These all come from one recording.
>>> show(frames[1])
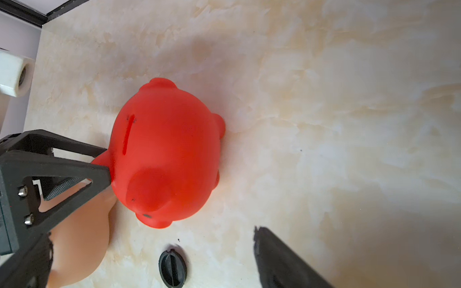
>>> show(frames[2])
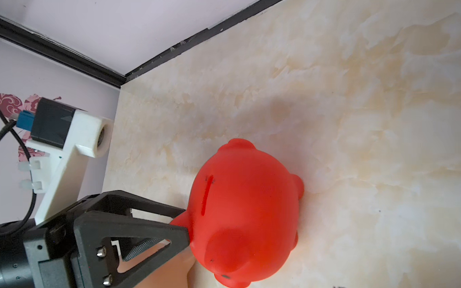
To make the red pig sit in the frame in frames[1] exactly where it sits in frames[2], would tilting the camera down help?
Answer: no
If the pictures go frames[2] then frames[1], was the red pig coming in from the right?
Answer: yes
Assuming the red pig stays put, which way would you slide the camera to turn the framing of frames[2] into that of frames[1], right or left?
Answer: right
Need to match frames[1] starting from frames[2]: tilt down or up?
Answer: down
